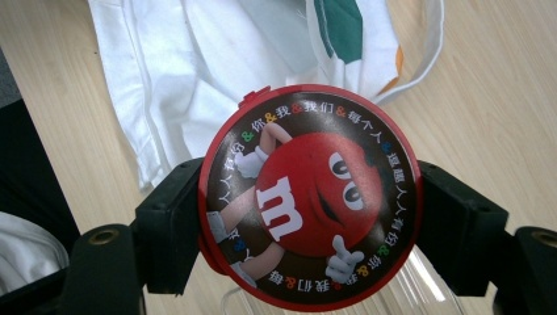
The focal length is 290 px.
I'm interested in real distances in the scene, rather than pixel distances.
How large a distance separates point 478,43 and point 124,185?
1.346ft

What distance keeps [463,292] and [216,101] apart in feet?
0.768

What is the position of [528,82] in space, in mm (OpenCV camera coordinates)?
(281, -84, 318)

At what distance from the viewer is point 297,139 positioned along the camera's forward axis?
0.081 m

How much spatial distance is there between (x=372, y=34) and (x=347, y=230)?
8.50 inches

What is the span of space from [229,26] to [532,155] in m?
0.355

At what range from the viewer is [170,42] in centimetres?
27.2

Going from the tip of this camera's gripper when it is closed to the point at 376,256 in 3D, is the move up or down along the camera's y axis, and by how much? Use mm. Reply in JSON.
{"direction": "down", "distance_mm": 22}

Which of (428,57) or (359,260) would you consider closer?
(359,260)

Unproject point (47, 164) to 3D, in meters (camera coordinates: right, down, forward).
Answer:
(-0.273, 0.009, 0.336)

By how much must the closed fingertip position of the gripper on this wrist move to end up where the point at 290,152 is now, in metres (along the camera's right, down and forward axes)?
(-0.005, -0.008, -0.032)

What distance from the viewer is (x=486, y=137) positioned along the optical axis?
0.306 metres

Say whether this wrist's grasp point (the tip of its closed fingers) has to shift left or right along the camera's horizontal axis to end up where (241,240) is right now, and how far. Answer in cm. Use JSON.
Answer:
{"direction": "left", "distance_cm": 1.9}

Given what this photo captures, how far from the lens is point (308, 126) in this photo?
0.081 m

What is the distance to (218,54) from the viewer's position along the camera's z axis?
0.972 ft

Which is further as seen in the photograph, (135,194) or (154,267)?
(135,194)

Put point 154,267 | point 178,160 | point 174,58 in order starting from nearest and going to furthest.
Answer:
point 154,267 < point 178,160 < point 174,58

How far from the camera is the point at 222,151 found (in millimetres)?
80

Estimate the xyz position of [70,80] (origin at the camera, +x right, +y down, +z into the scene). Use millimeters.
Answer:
(-210, -77, 286)

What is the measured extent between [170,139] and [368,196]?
169mm

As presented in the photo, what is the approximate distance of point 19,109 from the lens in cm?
35.5

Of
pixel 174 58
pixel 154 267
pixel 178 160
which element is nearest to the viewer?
pixel 154 267

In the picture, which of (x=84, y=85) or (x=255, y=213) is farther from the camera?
(x=84, y=85)

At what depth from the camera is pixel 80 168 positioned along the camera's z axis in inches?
10.86

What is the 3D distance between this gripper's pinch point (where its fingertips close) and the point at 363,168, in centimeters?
3.5

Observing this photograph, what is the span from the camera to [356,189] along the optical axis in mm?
81

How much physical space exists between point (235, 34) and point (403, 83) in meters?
0.188
